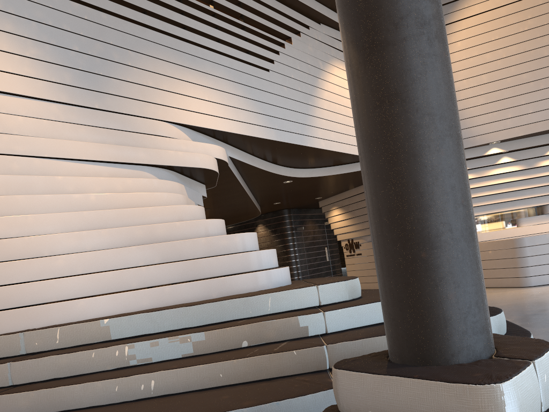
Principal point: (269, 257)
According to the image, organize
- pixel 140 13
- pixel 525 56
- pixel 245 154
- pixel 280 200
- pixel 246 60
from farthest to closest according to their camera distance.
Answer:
pixel 280 200
pixel 525 56
pixel 245 154
pixel 246 60
pixel 140 13

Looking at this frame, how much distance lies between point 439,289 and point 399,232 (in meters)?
0.24

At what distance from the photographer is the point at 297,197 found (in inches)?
492

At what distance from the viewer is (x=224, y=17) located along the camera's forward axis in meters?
6.43

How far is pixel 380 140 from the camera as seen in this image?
166 centimetres

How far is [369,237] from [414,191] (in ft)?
36.4

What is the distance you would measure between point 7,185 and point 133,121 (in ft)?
5.20

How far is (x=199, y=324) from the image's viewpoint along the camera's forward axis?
3547 mm

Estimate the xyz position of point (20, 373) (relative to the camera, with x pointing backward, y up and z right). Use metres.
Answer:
(-3.23, -0.80, -1.70)

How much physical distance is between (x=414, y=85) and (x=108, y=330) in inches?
107

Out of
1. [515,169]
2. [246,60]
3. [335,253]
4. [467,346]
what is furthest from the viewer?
[335,253]

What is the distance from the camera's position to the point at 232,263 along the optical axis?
409 centimetres

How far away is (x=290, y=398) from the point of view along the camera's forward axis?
2669 millimetres

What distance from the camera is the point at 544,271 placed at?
332 inches

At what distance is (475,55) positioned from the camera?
28.5 feet

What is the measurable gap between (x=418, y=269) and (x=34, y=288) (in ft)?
9.95

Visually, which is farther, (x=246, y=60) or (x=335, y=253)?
(x=335, y=253)

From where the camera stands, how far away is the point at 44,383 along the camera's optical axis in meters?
3.19

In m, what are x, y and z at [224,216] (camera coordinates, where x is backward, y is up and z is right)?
(-12.72, 1.09, -1.20)

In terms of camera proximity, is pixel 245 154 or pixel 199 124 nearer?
pixel 199 124

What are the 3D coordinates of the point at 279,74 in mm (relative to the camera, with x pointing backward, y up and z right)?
(-7202, 2785, 161)

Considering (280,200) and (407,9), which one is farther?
(280,200)

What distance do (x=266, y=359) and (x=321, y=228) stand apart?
1148 cm
